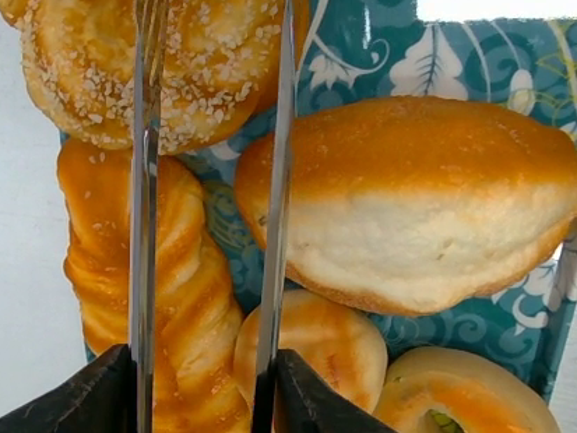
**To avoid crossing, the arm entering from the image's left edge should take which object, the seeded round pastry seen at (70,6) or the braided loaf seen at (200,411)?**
the seeded round pastry

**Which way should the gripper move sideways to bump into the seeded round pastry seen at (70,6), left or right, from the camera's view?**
left

